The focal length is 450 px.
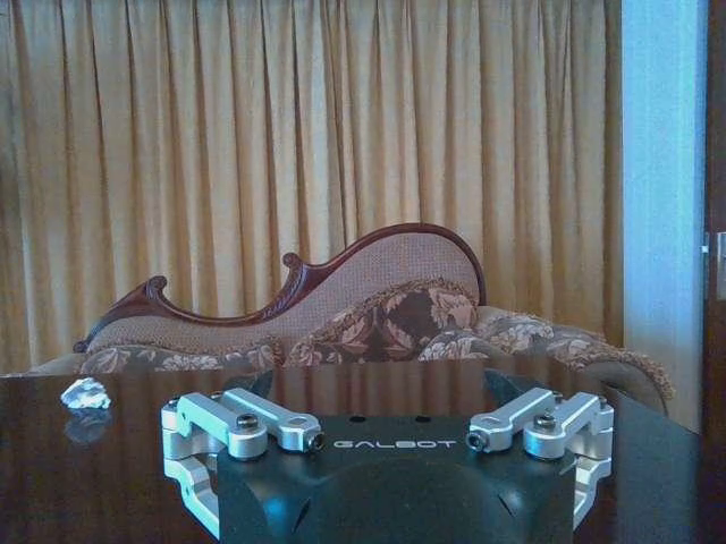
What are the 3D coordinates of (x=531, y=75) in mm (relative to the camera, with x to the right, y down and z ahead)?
(949, -1095, 2408)

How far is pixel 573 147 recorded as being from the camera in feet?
8.068

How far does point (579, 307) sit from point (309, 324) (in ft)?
5.269

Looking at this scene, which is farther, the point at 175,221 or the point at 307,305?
the point at 175,221

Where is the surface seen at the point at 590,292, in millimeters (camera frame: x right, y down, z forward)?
(1307, 99, 2479)

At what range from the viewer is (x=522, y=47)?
2412 millimetres

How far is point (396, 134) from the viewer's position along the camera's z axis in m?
2.393

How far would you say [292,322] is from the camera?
1.816 metres

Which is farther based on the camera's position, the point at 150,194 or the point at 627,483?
the point at 150,194

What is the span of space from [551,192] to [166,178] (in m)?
2.064

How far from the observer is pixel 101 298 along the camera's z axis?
235.6cm

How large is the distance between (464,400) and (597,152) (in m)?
2.406

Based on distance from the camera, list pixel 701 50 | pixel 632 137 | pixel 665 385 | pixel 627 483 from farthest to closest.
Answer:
1. pixel 632 137
2. pixel 701 50
3. pixel 665 385
4. pixel 627 483

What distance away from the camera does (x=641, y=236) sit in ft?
6.310

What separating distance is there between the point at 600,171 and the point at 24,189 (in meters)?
3.073

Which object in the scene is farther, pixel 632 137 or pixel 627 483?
pixel 632 137

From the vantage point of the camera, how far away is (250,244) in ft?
7.760

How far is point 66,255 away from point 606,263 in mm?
2922

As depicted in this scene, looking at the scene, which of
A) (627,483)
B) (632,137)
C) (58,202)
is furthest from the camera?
(58,202)

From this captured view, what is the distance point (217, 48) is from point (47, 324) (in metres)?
1.706

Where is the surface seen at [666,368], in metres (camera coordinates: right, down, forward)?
(1.254, 0.381, 1.785)

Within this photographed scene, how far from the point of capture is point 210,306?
2.383 meters

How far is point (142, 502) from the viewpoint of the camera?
33.0 centimetres
